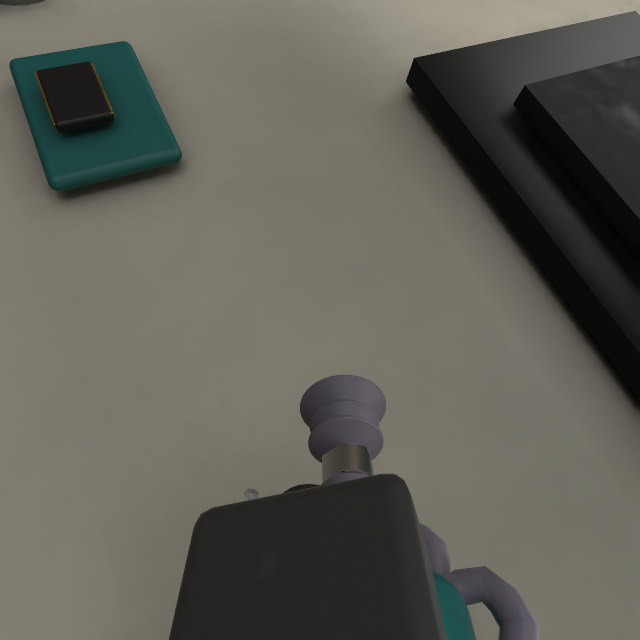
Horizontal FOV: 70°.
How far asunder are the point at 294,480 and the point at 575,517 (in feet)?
0.62

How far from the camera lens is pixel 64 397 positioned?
0.29 meters

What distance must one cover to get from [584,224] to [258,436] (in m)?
0.30

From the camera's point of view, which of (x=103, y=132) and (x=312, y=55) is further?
(x=312, y=55)

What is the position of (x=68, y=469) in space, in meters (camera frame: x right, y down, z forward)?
(-0.149, 0.089, 0.273)

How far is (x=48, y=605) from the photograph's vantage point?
0.24m

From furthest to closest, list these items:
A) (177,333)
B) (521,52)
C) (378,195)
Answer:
1. (521,52)
2. (378,195)
3. (177,333)

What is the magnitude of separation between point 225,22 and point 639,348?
472 mm

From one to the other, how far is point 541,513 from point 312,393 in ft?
0.83

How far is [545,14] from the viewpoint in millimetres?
549

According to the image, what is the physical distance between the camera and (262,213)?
37.0 cm

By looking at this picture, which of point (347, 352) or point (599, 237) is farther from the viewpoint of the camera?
point (599, 237)

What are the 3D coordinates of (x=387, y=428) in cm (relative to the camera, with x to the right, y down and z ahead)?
(4.6, 7.3, 31.1)

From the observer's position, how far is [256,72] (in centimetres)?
43.7

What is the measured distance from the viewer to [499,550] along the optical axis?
289mm

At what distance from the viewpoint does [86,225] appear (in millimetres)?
343

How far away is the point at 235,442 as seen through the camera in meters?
0.29

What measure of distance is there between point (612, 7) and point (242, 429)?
68.4cm

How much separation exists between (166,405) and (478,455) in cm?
21.1

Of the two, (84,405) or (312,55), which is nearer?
(84,405)

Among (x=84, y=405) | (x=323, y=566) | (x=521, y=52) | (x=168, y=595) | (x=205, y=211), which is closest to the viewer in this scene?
(x=323, y=566)

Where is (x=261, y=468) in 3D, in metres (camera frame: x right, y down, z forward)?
(-0.037, 0.093, 0.289)

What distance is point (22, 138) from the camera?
1.206 ft
